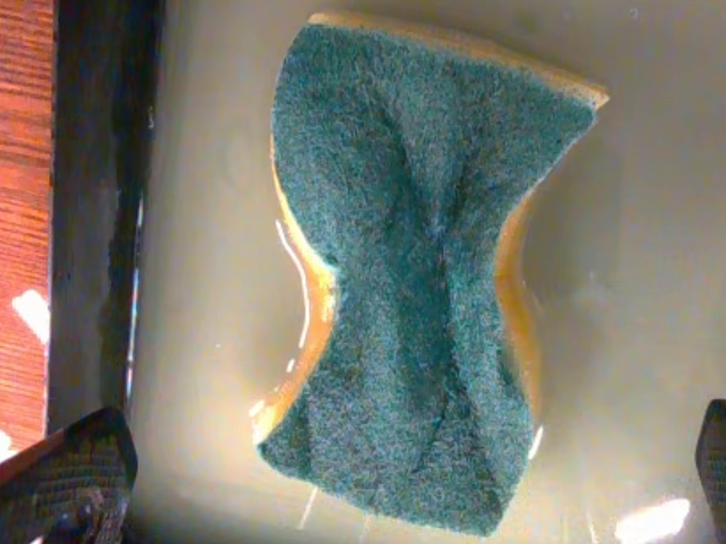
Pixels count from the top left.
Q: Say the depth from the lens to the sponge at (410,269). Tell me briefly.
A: Around 0.129 metres.
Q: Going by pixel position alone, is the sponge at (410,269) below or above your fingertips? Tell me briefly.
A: The sponge at (410,269) appears above the fingertips in the camera image.
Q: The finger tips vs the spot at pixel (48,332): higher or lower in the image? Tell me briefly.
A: In the image, the finger tips appear lower than the spot at pixel (48,332).
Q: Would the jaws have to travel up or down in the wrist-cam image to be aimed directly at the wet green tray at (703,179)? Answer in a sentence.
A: It has to go up to point at the wet green tray at (703,179).
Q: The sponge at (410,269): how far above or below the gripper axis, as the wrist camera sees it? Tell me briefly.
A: Move 0.008 metres up.
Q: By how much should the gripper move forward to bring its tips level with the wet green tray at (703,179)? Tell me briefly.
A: 0.067 metres in the pointing direction.
